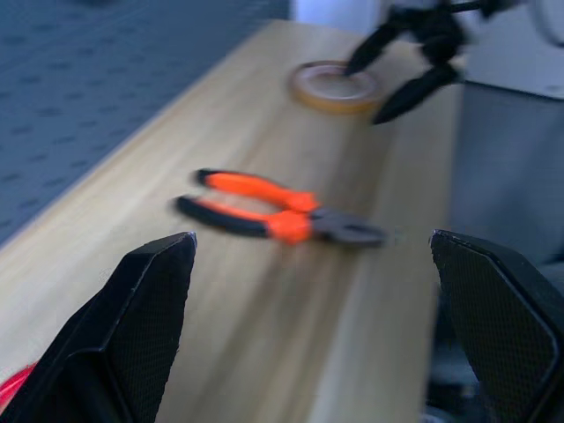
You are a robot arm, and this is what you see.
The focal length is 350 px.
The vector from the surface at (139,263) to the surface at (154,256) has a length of 4 mm.
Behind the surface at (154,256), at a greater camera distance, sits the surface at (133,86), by 259 mm.
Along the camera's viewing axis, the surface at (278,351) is 197 mm out.
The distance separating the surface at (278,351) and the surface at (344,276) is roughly 65 mm.
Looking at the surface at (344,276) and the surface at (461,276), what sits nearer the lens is the surface at (461,276).
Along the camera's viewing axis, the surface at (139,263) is 73 mm out.
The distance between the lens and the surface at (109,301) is 64 mm.
